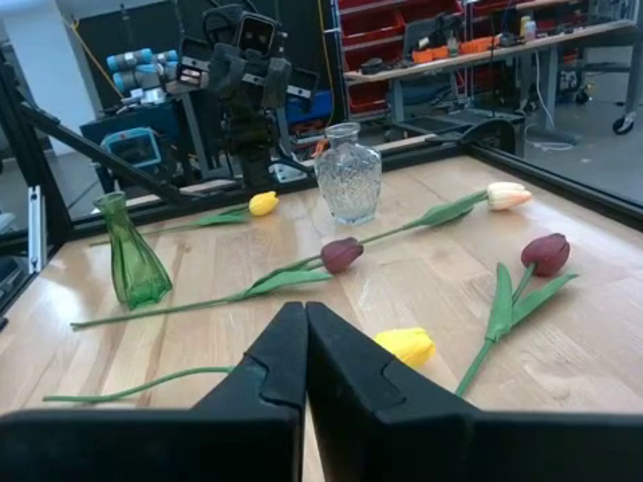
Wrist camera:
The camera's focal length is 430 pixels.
**Question:** With depth measured from the camera, does `depth(the green vase) > depth(the yellow tulip near (407, 342))` hold?
1: no
2: yes
**Answer:** 2: yes

**Question:** After exchanging the two side halves of this picture, would the left half contain the dark maroon tulip near (548, 249)?
1: no
2: yes
**Answer:** 2: yes

**Question:** Considering only the green vase and the yellow tulip near (407, 342), is the green vase in the foreground or the background?
1: the background
2: the foreground
**Answer:** 1: the background

**Question:** A point further along the ray from the green vase past the dark red tulip near (339, 253) lies on which side of the dark red tulip near (339, 253), left or right?
1: left
2: right
**Answer:** 2: right

**Question:** Which side of the green vase would I tap, left or right as seen in the image, to move it farther from the yellow tulip near (407, 342)?
1: left
2: right
**Answer:** 2: right

**Question:** If the dark red tulip near (339, 253) were shoved straight toward the dark maroon tulip near (548, 249), which way would it slide in the camera's view, right or left?
1: right
2: left
**Answer:** 1: right

